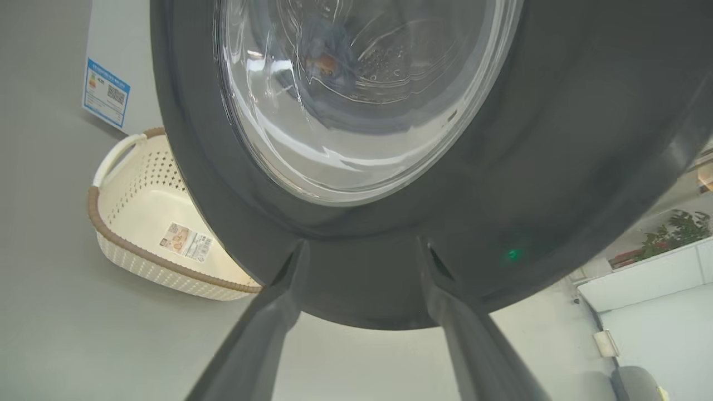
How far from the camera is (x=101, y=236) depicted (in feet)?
0.975

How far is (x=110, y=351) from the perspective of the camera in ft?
1.142

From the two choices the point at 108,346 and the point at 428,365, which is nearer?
the point at 108,346

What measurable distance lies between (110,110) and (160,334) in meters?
0.373

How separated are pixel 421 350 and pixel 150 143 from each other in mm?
792

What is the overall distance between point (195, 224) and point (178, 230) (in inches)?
1.20

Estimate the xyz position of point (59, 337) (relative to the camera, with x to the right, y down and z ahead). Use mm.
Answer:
(-375, 177, 320)

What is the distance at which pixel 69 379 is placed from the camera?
308 millimetres

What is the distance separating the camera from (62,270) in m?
0.351

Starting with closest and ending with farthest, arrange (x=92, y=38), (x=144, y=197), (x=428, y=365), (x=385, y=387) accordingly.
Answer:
1. (x=92, y=38)
2. (x=144, y=197)
3. (x=385, y=387)
4. (x=428, y=365)

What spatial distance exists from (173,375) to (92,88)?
461 mm

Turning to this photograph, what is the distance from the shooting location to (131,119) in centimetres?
44.7

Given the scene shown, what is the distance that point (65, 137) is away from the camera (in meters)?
0.424

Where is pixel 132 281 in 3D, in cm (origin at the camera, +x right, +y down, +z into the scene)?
(-33.9, 12.8, 40.1)

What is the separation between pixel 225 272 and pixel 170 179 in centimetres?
19.3

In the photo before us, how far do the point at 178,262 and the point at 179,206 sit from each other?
0.350 ft

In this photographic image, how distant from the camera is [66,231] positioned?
373 mm

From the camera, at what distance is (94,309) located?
14.05 inches

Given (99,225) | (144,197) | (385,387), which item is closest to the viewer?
(99,225)

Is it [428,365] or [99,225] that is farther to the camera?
[428,365]

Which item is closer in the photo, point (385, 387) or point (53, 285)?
point (53, 285)

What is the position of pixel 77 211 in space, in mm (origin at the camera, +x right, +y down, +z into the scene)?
(-422, 22, 393)

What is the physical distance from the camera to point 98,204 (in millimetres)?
304
